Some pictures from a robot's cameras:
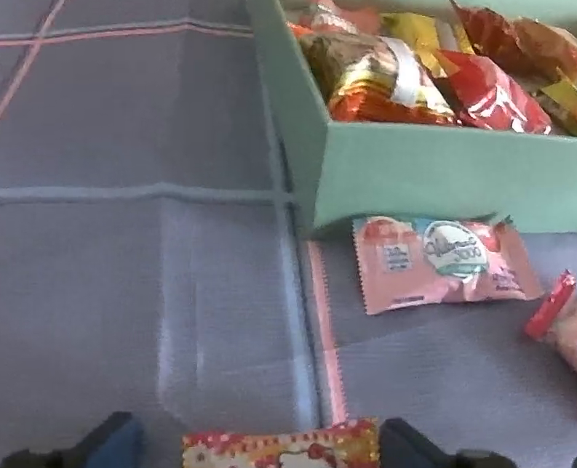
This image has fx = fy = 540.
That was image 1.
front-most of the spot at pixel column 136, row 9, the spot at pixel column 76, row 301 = the spot at pixel column 76, row 301
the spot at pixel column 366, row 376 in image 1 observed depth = 0.180 metres
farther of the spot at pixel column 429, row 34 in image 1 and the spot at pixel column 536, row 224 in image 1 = the spot at pixel column 429, row 34 in image 1
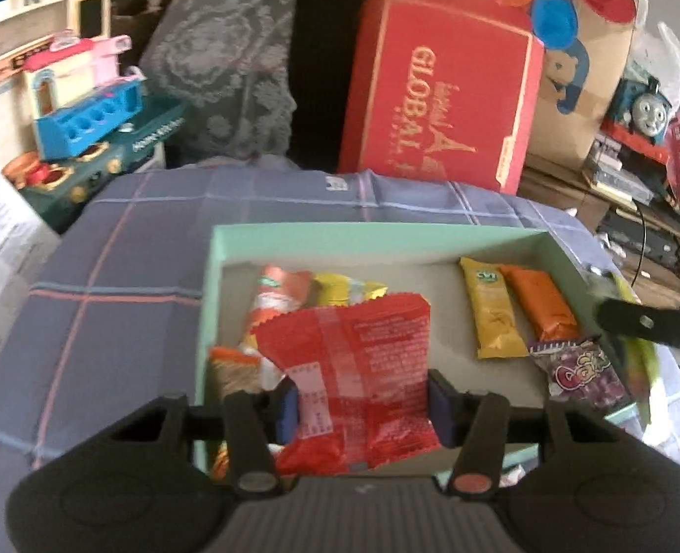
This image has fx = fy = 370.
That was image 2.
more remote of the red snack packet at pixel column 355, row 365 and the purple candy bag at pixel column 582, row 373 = the purple candy bag
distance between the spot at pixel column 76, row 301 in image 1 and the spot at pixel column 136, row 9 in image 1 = 0.270 metres
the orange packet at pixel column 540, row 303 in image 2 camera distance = 0.348 metres
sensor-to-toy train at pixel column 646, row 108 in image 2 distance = 0.519 metres
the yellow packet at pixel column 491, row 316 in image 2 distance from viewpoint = 0.337 metres
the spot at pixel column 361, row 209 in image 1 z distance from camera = 0.213 metres
